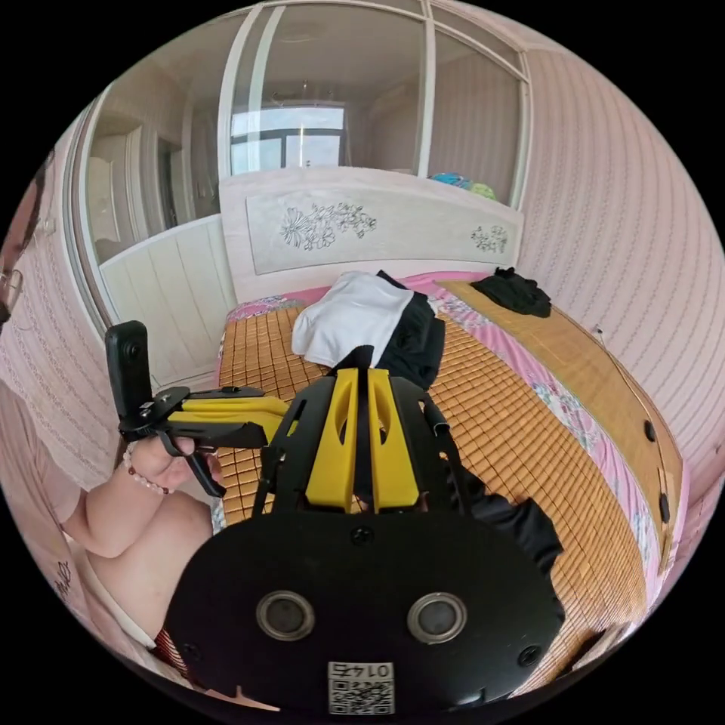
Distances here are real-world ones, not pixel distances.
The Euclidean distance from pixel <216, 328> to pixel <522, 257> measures 104 inches.
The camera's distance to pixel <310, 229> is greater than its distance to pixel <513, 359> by 7 inches.
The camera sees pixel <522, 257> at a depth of 60 inches.
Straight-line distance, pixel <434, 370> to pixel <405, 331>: 6 inches.
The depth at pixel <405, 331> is 24 inches.
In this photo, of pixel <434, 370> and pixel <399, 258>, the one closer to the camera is pixel <434, 370>.
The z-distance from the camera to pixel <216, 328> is 47 inches.
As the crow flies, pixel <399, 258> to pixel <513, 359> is 36 inches.
